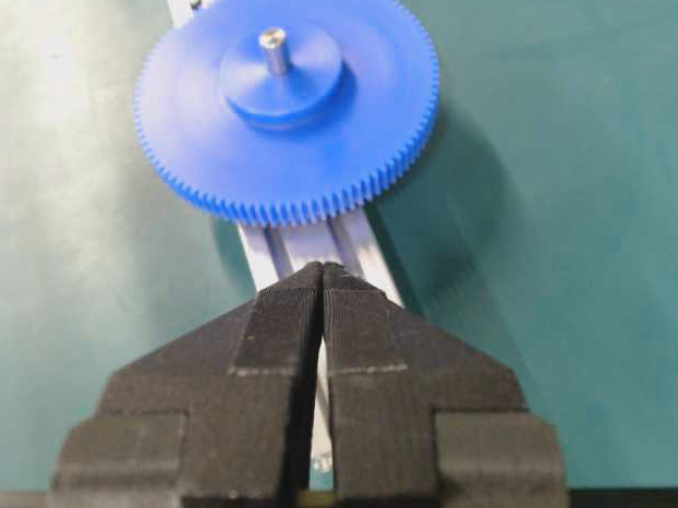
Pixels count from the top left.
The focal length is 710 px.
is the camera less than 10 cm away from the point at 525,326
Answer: no
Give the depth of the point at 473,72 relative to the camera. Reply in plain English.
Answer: The depth is 39.6 cm.
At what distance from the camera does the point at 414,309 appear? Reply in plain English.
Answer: Around 32.9 cm.
